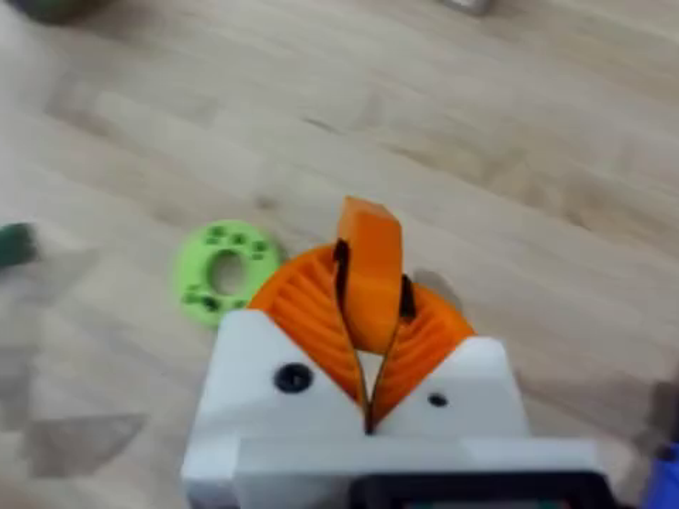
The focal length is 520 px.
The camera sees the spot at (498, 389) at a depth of 5.6 inches.
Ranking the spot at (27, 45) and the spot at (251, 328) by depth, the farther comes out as the spot at (27, 45).
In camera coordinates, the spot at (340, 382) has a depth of 5.8 inches.
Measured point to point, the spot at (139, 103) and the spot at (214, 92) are 2.8 inches apart.
